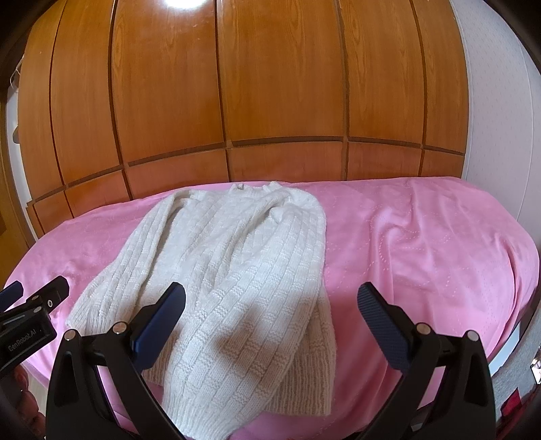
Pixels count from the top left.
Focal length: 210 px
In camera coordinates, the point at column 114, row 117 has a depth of 51.8cm.
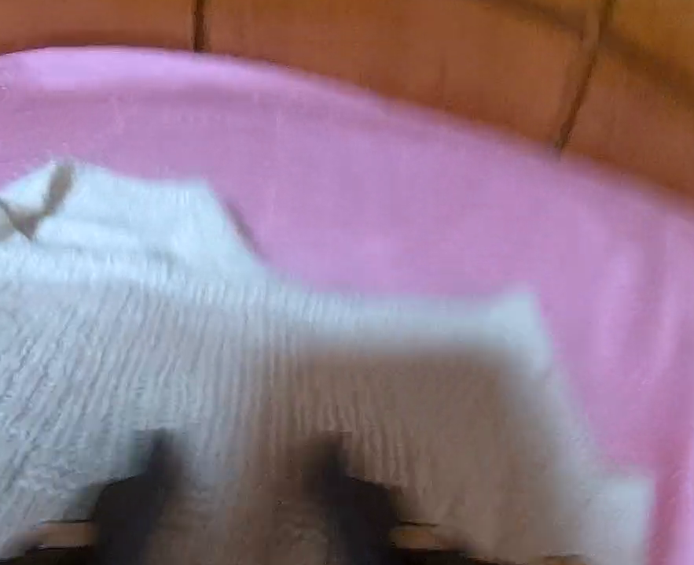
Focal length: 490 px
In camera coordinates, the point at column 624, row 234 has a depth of 35.9cm.
